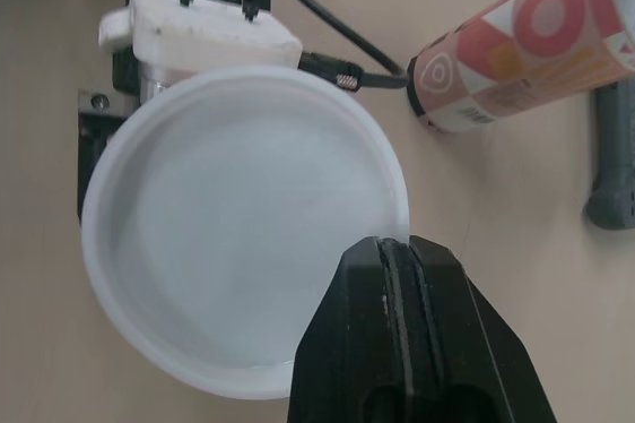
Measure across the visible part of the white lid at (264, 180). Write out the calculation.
Real size ≈ 6.9 cm
Edges: (138, 348), (334, 88)
Size in pixels = √((334 − 138)² + (348 − 88)²) = 326 px
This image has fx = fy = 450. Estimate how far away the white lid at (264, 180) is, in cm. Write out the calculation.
Distance from the camera = focal length × real size / size in pixels = 450 × 6.9 / 326 = 9.5 cm
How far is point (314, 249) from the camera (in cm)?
10.6
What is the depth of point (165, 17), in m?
0.129
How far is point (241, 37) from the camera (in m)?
0.138
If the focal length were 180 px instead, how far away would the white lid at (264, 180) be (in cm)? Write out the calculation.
Distance from the camera = focal length × real size / size in pixels = 180 × 6.9 / 326 = 3.8 cm
